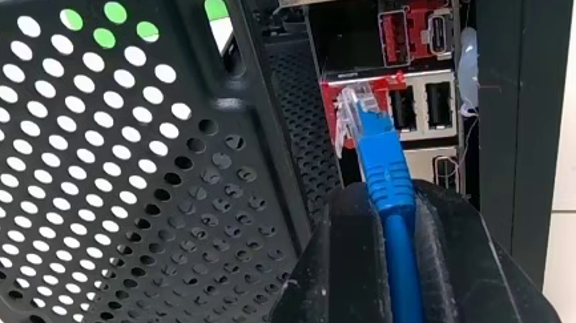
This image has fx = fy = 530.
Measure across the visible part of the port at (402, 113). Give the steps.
True size ~ 1.1 cm
Endpoints: (400, 90), (405, 131)
Size in pixels = sqrt((405 - 400)**2 + (131 - 90)**2) = 41 px
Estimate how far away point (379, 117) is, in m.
0.108
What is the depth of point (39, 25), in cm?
11.5
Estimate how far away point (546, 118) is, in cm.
12.4
